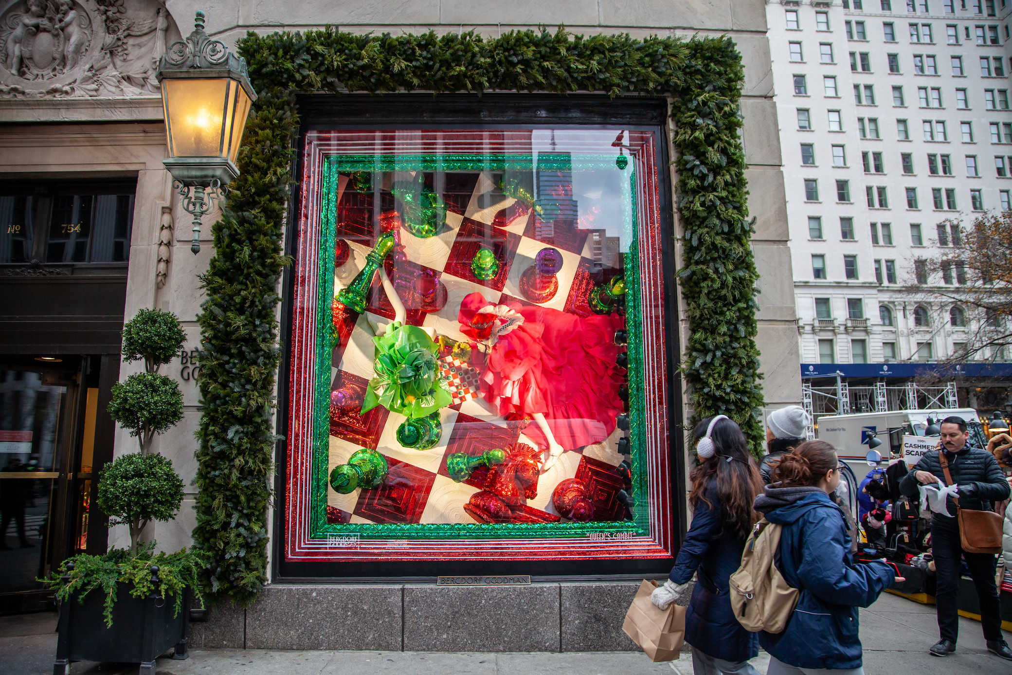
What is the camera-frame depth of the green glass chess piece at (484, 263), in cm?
626.2
